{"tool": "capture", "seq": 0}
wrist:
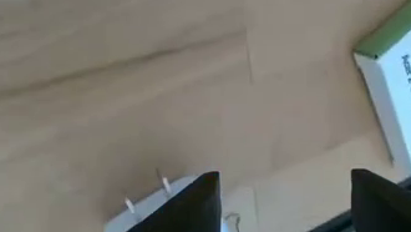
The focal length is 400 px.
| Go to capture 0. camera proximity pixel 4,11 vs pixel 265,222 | Pixel 4,11. |
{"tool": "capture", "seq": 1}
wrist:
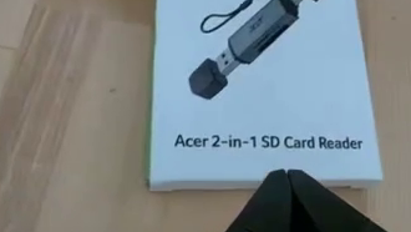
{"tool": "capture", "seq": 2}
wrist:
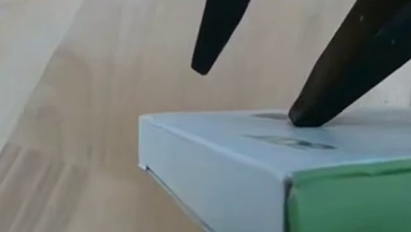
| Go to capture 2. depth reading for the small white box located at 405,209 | 5.1 centimeters. |
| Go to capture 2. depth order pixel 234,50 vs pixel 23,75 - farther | Pixel 234,50. |
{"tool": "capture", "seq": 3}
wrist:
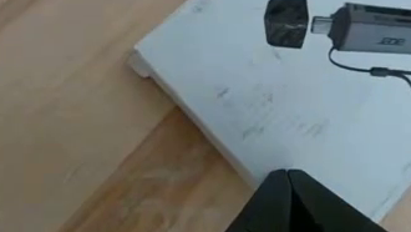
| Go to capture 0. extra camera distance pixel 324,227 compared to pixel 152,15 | 7.8 centimeters. |
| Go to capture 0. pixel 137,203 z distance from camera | 15.5 centimeters. |
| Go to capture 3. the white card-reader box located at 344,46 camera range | 9.9 centimeters. |
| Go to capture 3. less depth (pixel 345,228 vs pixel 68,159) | Pixel 345,228. |
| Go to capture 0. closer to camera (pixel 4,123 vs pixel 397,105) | Pixel 4,123. |
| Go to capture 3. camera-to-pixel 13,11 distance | 9.6 centimeters. |
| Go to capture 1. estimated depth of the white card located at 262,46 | 15.1 centimeters. |
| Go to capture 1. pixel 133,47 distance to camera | 16.2 centimeters. |
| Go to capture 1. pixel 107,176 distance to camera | 14.4 centimeters. |
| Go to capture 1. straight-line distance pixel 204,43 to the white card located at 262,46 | 2.2 centimeters. |
